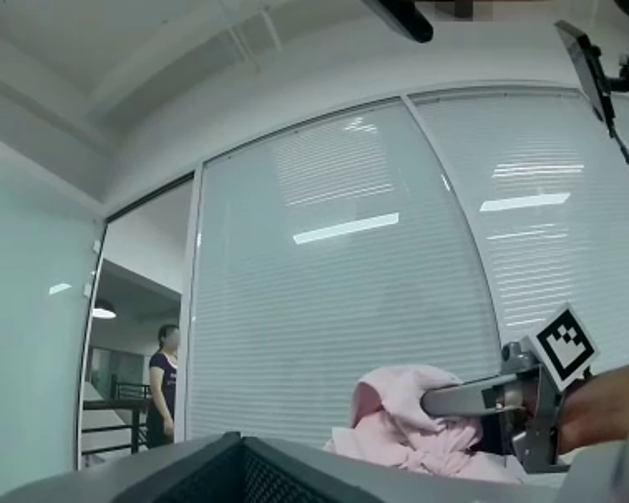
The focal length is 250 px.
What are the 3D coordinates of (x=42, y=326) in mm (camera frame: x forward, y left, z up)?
(859, 1560, -352)

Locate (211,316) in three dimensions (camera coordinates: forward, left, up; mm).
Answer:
(937, 414, -257)

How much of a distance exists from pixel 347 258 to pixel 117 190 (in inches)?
74.14

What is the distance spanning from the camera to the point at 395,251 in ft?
3.004

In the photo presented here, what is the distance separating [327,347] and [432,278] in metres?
0.418

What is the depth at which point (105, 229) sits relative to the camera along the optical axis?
1.533 meters

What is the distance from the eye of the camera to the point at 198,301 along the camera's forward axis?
984 mm

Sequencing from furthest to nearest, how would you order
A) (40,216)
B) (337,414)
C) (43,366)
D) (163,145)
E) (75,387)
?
1. (163,145)
2. (40,216)
3. (75,387)
4. (43,366)
5. (337,414)

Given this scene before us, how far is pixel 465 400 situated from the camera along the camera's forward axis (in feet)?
0.741

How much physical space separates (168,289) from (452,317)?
8.218 feet

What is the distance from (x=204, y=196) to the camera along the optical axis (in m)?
1.275

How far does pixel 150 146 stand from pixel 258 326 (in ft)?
5.980

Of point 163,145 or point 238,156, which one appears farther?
point 163,145

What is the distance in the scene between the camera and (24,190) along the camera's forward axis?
0.939 meters

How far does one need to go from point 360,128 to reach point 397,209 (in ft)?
1.619

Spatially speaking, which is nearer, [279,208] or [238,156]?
[279,208]

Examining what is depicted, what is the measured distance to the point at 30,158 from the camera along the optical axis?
3.429ft

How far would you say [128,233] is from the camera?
194.1 cm

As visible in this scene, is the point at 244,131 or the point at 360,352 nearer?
the point at 360,352

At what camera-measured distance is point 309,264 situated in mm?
957

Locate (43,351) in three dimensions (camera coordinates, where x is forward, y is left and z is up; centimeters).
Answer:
(81.7, 153.5, -50.1)

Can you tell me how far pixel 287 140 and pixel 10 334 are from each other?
1.866 m

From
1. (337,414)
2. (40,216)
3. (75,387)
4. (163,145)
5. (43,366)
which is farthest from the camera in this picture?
(163,145)
